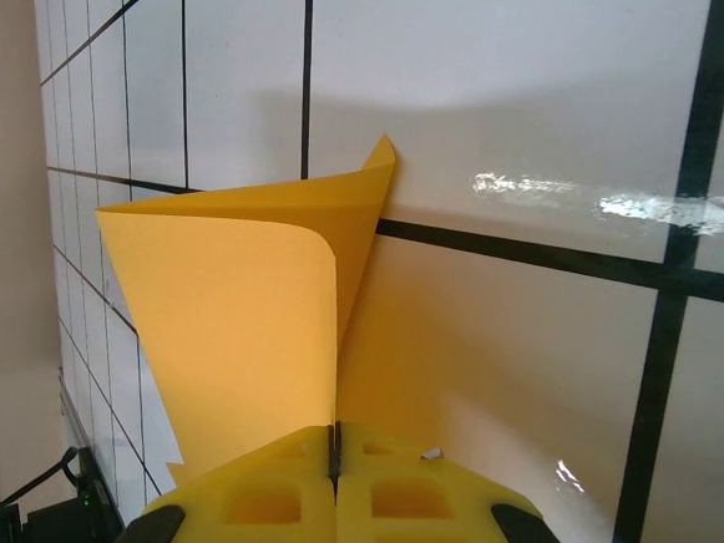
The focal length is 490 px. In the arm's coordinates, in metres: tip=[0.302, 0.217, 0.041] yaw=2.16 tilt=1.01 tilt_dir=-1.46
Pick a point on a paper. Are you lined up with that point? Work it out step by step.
Paper: at (241, 279)
Where the gripper would land if lowered straight down: (446, 417)
Gap right in the image ≈ -0.027 m
Gap up in the image ≈ 0.032 m
Image right, in the arm's axes = (cos(yaw), sin(yaw)) = (cos(2.16), sin(2.16)) = (-0.556, 0.831)
Image up, in the arm's axes = (-sin(yaw), cos(yaw)) = (-0.831, -0.556)
Move = gap right × image right + gap up × image up = -0.027 × (-0.556, 0.831) + 0.032 × (-0.831, -0.556) = (-0.012, -0.040) m
Goal = tip + move = (0.302, 0.217) + (-0.012, -0.040) = (0.290, 0.177) m
Distance to move = √((-0.012)² + (-0.040)²) = 0.042 m
Lined up (within 0.02 m)? 0.042 ≥ 0.02, so no
